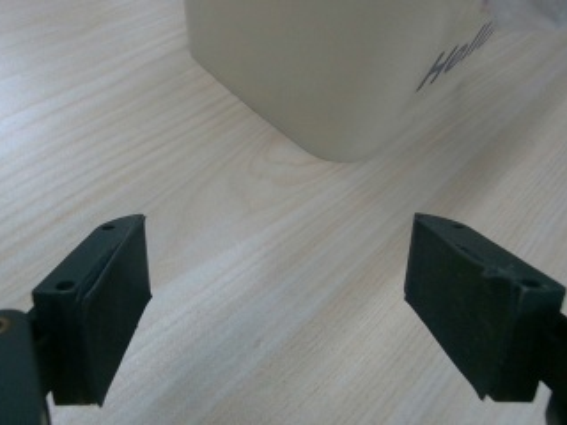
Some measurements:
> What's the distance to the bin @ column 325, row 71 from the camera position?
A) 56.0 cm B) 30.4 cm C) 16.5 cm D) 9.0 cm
C) 16.5 cm
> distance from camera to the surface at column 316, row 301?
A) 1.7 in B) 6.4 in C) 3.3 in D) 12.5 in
B) 6.4 in
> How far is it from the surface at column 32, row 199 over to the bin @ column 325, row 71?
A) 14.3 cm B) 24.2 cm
A) 14.3 cm
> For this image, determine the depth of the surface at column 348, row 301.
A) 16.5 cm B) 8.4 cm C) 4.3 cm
A) 16.5 cm
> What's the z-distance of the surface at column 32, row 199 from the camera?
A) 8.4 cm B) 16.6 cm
B) 16.6 cm
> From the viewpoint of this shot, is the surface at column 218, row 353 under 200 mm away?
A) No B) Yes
B) Yes
